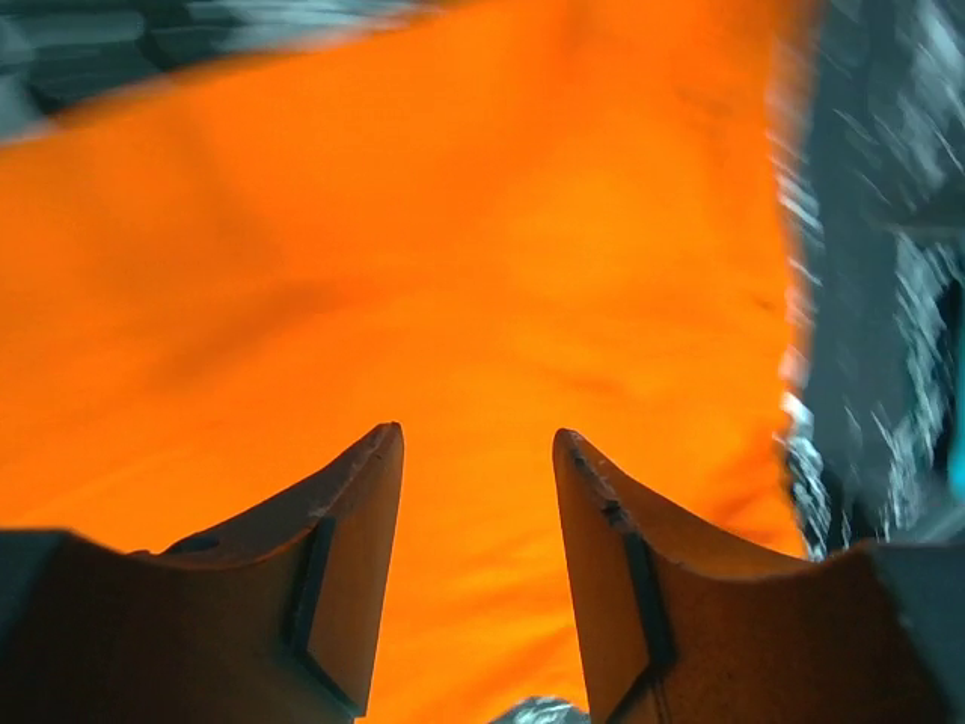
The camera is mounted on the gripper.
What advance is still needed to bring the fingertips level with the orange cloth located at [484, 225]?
Around 4 inches to go.

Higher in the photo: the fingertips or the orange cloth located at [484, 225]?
In the photo, the orange cloth located at [484, 225] appears higher than the fingertips.

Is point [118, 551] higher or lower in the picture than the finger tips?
In the picture, point [118, 551] appears lower than the finger tips.

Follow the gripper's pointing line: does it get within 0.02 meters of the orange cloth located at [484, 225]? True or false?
true

